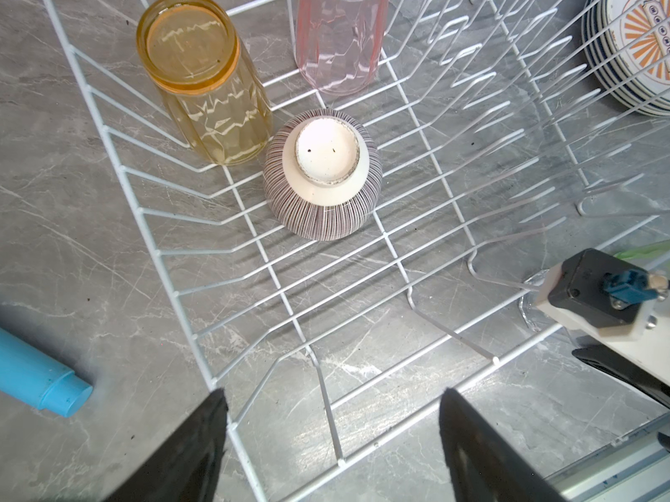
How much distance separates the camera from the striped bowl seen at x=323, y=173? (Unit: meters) Somewhere near 0.214m.
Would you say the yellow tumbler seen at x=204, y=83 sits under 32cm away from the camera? Yes.
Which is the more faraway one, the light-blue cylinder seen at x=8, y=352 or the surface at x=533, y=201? The surface at x=533, y=201 is farther.
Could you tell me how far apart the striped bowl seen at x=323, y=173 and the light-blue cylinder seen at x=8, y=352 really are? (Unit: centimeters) ~28.7cm
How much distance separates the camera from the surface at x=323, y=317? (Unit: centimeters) About 28.4cm.
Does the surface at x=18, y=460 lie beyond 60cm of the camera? No.
